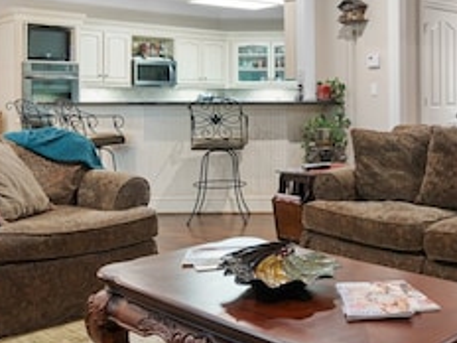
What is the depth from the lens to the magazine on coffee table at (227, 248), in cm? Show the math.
Edge pixels: (181, 262), (270, 242)
True size across the view ≈ 34.6 cm
Size in the image = √((270 − 181)² + (262 − 242)²) = 91 px
Focal length ≈ 630 px
Distance from the camera = focal length × true size ÷ size in the image = 630 × 34.6 ÷ 91 = 239.5 cm
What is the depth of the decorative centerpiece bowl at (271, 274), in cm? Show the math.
Edge pixels: (219, 266), (334, 274)
True size across the view ≈ 35.6 cm
Size in the image = √((334 − 219)² + (274 − 266)²) = 115 px
Distance from the camera = focal length × true size ÷ size in the image = 630 × 35.6 ÷ 115 = 195.0 cm
